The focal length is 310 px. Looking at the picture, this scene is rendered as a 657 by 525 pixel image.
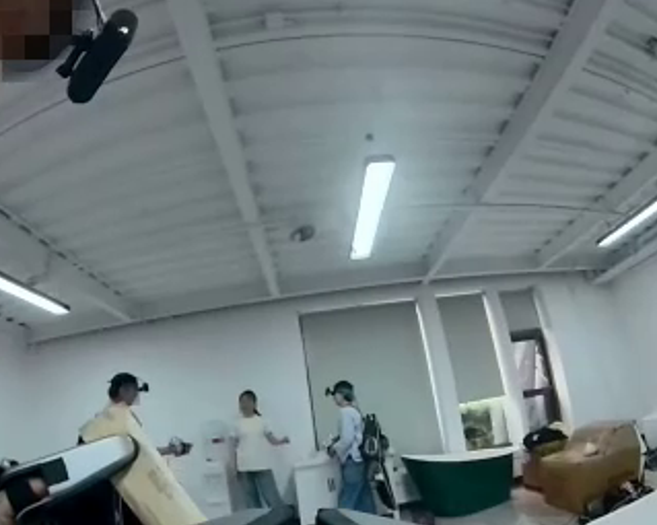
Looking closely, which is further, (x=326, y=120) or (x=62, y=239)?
(x=62, y=239)

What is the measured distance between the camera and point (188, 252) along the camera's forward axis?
282.4cm

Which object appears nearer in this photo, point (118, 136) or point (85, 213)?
point (118, 136)

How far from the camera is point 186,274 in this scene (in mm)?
3155

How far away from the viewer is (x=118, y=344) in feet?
10.923

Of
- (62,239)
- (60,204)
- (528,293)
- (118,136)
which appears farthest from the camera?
(528,293)

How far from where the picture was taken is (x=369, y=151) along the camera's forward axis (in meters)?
2.227

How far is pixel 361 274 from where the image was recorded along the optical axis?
3.691m

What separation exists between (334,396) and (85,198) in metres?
2.604

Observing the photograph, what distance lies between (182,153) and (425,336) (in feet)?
10.372

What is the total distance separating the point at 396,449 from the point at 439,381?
94.8cm

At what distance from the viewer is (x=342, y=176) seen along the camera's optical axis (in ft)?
7.884

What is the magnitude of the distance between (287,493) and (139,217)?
3056 mm

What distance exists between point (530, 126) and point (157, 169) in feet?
7.842

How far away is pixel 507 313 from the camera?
12.881 ft

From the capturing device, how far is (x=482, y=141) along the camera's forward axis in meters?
2.228

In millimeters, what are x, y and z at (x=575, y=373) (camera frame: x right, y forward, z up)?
(3304, 3364, -1245)

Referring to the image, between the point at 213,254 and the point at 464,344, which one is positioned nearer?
the point at 213,254

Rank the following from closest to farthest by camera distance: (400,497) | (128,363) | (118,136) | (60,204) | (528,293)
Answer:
1. (118,136)
2. (60,204)
3. (400,497)
4. (128,363)
5. (528,293)

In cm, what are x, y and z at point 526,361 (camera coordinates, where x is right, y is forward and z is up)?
(271.0, 371.6, -119.0)

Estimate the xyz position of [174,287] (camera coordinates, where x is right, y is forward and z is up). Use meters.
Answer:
(-1.745, 3.327, -0.216)

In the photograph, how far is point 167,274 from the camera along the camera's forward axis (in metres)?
3.070

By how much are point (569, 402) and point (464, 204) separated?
297.5 centimetres
